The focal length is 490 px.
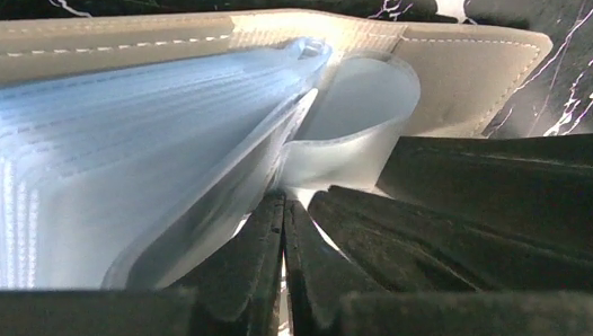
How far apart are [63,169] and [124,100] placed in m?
0.015

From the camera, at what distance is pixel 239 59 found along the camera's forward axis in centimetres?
9.4

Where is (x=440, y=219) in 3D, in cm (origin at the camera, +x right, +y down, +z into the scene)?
(2.9, 1.0, 9.9)

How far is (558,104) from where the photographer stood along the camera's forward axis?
18.8 centimetres

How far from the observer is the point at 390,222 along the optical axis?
0.345ft

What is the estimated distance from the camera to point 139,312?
1.28 inches

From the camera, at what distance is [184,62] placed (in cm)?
8.9

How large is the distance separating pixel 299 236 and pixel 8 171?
58 millimetres

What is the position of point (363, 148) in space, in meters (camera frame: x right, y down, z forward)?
(0.016, -0.005, 0.118)

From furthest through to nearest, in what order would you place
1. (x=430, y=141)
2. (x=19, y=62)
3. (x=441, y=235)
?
1. (x=430, y=141)
2. (x=441, y=235)
3. (x=19, y=62)

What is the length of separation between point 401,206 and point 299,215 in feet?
0.091

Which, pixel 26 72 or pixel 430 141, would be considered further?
pixel 430 141

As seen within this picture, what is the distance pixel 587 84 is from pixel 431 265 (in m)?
0.134

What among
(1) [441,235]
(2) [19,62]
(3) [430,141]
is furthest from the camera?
(3) [430,141]

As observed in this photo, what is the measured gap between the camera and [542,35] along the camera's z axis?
0.142 meters

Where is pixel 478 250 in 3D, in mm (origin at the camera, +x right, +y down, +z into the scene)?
(33, 15, 90)

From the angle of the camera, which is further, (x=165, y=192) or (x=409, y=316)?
(x=165, y=192)

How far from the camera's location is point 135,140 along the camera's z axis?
0.280 feet

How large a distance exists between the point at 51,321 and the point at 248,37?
0.232ft

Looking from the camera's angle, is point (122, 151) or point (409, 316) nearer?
point (409, 316)

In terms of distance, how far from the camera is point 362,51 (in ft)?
0.363

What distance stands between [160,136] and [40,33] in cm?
2.6

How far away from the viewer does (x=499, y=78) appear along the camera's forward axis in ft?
0.478
